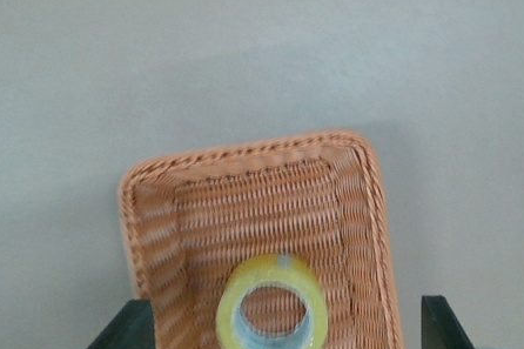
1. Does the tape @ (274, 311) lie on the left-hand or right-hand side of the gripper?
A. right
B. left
B
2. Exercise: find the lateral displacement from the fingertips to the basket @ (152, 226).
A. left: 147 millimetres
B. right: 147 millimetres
A
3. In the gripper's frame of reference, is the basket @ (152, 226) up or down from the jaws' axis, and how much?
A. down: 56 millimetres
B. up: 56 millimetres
A
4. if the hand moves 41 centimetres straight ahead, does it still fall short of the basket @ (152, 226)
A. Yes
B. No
B
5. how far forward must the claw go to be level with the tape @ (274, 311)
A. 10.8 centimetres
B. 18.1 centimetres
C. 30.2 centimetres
C
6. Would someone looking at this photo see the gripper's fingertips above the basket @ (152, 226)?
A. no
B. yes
A
